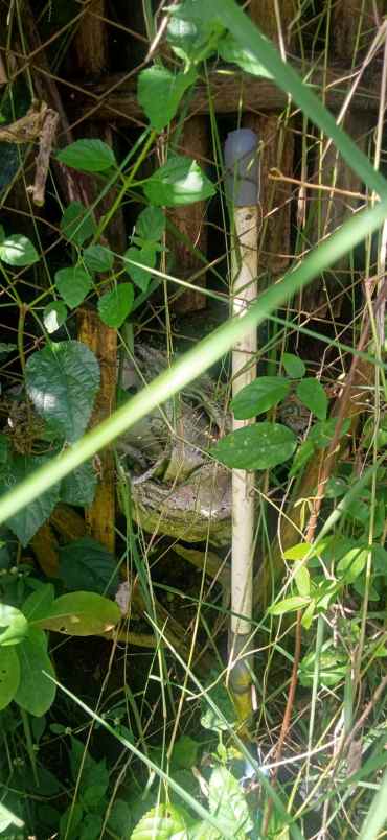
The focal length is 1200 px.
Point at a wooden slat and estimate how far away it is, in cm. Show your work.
Location: (100, 412)
Edge pixels: (92, 309), (109, 550)
Size in the image = √((109 − 92)² + (550 − 309)²) = 242 px
True size ≈ 37.4 cm
Depth = focal length × true size ÷ size in the image = 1200 × 37.4 ÷ 242 = 185.5 cm
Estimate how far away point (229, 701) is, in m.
1.937
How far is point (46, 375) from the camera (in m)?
1.668
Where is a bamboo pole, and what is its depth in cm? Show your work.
Location: (242, 375)
Edge pixels: (242, 129), (246, 730)
Size in the image = √((246 − 242)² + (730 − 129)²) = 601 px
True size ≈ 86.7 cm
Depth = focal length × true size ÷ size in the image = 1200 × 86.7 ÷ 601 = 173.1 cm
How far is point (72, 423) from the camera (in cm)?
164.1
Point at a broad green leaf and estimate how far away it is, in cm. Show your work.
Location: (64, 386)
Edge pixels: (59, 342), (70, 442)
Size in the image = √((70 − 59)² + (442 − 342)²) = 101 px
True size ≈ 14.0 cm
Depth = focal length × true size ÷ size in the image = 1200 × 14.0 ÷ 101 = 166.3 cm
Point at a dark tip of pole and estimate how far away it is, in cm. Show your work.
Location: (242, 167)
Edge pixels: (241, 129), (244, 206)
Size in the image = √((244 − 241)² + (206 − 129)²) = 77 px
True size ≈ 10.5 cm
Depth = focal length × true size ÷ size in the image = 1200 × 10.5 ÷ 77 = 163.6 cm
